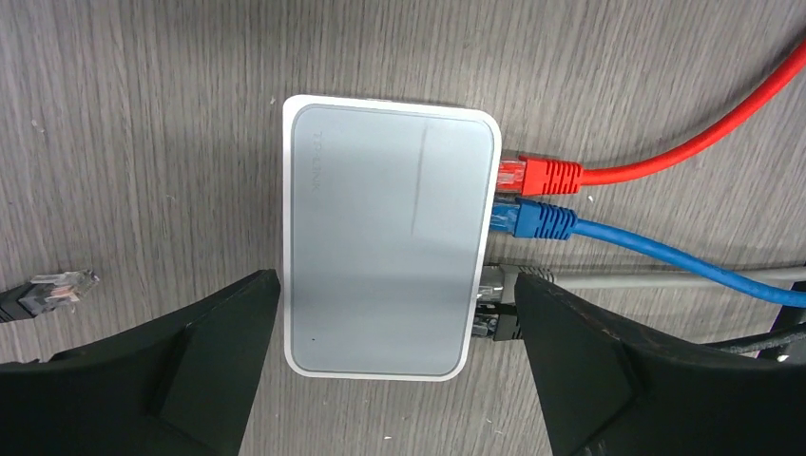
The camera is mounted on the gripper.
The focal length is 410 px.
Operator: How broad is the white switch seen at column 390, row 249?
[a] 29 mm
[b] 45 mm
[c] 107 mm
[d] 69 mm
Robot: d
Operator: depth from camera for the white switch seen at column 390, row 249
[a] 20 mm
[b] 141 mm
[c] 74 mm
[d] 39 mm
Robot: b
